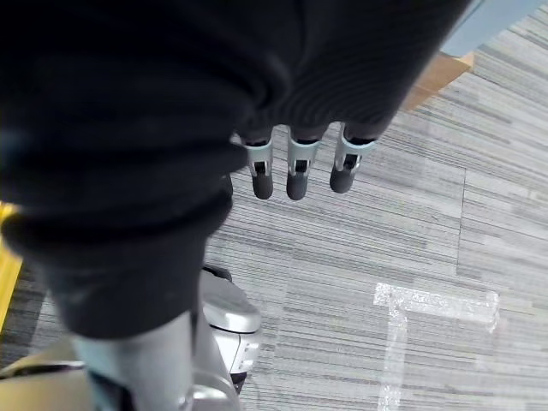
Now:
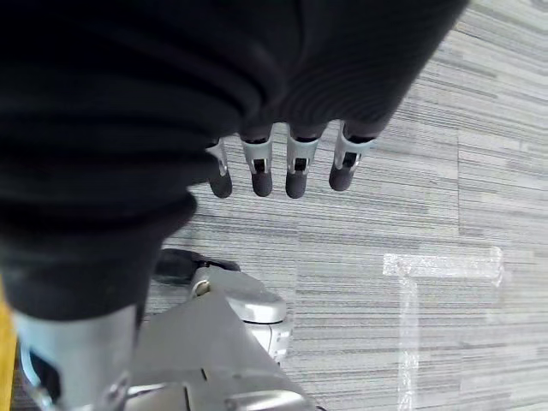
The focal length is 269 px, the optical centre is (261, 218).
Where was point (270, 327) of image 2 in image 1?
[239, 336]
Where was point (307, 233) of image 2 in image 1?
[302, 251]
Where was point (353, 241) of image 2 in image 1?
[347, 266]
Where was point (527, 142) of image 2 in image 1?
[537, 190]
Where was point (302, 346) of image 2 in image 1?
[283, 364]
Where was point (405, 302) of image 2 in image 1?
[393, 335]
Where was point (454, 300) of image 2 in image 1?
[444, 340]
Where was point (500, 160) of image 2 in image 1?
[506, 205]
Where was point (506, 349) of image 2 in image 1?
[493, 399]
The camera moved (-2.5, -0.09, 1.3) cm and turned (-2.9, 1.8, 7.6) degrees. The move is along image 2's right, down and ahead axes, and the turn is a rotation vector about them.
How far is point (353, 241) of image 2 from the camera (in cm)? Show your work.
In image 1: (347, 266)
Lens distortion: small
Without the rotation = (347, 266) rotated by (2.9, -1.8, -7.6) degrees = (342, 241)
Disparity in x = 342 - 353 = -11 px
Pixels from centre = 342 - 261 = 81 px
Depth = (focal length · move right - pixels from centre · move ahead) / disparity = (269 · (-2.5) - 81 · 1.3) / (-11) = (-672.5 - 105.3) / (-11) = -777.8 / (-11) = 70.7 cm
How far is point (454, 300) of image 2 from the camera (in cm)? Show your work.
In image 1: (444, 340)
Lens distortion: small
Without the rotation = (444, 340) rotated by (2.9, -1.8, -7.6) degrees = (442, 298)
Disparity in x = 442 - 454 = -12 px
Pixels from centre = 442 - 261 = 181 px
Depth = (focal length · move right - pixels from centre · move ahead) / disparity = (269 · (-2.5) - 181 · 1.3) / (-12) = (-672.5 - 235.3) / (-12) = -907.8 / (-12) = 75.6 cm
